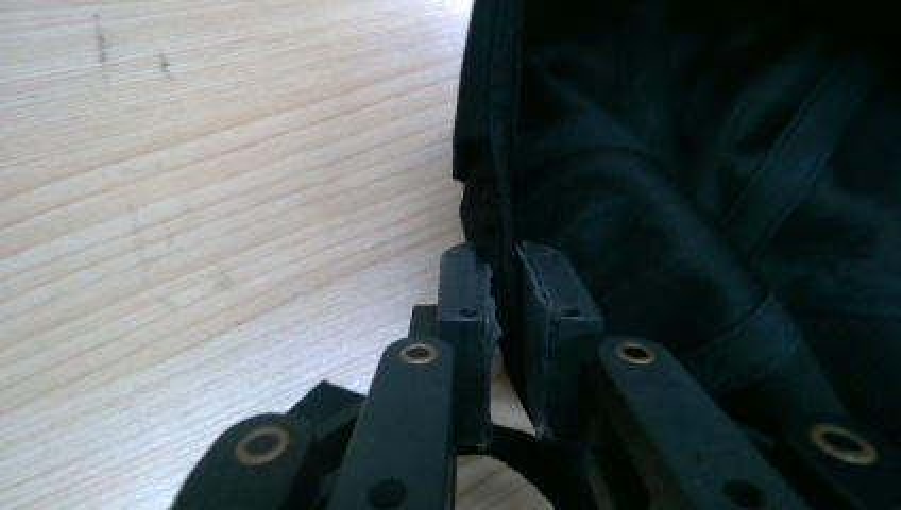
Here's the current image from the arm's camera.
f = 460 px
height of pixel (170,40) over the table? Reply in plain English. Its height is 0.0cm.
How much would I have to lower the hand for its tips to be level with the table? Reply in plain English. The tips are 3.0cm up.
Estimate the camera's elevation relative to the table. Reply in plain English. The camera is at 13.1cm.
